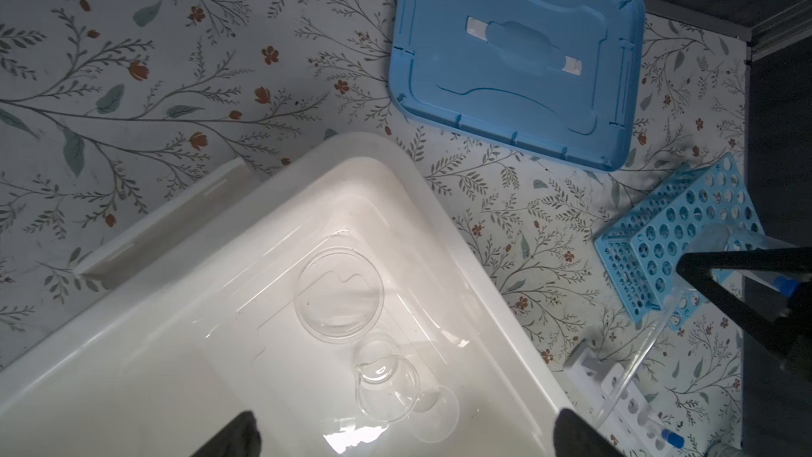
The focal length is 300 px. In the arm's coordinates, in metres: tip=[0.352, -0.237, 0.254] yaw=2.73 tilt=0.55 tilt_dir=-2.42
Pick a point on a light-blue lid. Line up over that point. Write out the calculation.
Light-blue lid: at (516, 66)
Spot straight below the gripper: (345, 314)
Gap right in the image ≈ 0.205 m
Gap up in the image ≈ 0.282 m
Image right, in the arm's axes = (cos(yaw), sin(yaw)) = (cos(2.73), sin(2.73)) = (-0.916, 0.400)
Image up, in the arm's axes = (-sin(yaw), cos(yaw)) = (-0.400, -0.916)
Move = gap right * image right + gap up * image up = 0.205 * (-0.916, 0.400) + 0.282 * (-0.400, -0.916) = (-0.301, -0.176) m
Target = tip + move = (0.352, -0.237) + (-0.301, -0.176) = (0.051, -0.413) m
Length of the move = sqrt((-0.301)^2 + (-0.176)^2) = 0.349 m
Lined up to begin with (within 0.02 m)? 0.349 >= 0.02, so no
